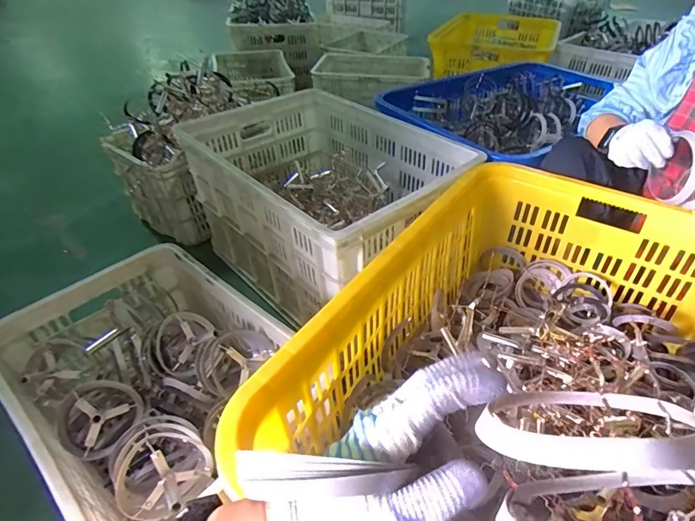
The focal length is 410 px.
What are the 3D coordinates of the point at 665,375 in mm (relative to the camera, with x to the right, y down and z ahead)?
(650, 235, 777)

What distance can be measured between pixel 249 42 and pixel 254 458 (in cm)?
243.4

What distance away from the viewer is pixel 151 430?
1.921 ft

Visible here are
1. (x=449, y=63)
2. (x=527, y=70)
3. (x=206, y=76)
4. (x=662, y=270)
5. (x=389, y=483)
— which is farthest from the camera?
(x=449, y=63)

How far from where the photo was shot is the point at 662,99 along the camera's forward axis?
2.755 feet

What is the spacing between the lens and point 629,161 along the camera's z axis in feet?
2.173

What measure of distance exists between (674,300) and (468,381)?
33.57 inches

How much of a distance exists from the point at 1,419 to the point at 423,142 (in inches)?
47.83

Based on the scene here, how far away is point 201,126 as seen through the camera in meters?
1.150

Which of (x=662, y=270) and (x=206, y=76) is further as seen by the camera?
(x=206, y=76)

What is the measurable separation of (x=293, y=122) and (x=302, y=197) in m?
0.275

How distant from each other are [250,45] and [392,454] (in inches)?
96.66

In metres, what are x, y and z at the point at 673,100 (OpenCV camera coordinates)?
(0.713, -0.350, 0.831)

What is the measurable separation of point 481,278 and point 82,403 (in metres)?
0.849

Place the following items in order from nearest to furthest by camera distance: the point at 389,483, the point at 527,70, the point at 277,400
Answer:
the point at 389,483, the point at 277,400, the point at 527,70

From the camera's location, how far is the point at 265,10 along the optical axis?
7.410 feet

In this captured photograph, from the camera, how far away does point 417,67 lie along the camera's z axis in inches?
86.30

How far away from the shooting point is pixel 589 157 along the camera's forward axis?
33.93 inches

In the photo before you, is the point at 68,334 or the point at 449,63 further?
the point at 449,63

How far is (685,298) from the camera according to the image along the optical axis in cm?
79.3

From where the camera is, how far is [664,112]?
0.850 meters

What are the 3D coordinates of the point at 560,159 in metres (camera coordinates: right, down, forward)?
(0.497, -0.235, 0.907)

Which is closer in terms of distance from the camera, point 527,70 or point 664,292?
point 664,292
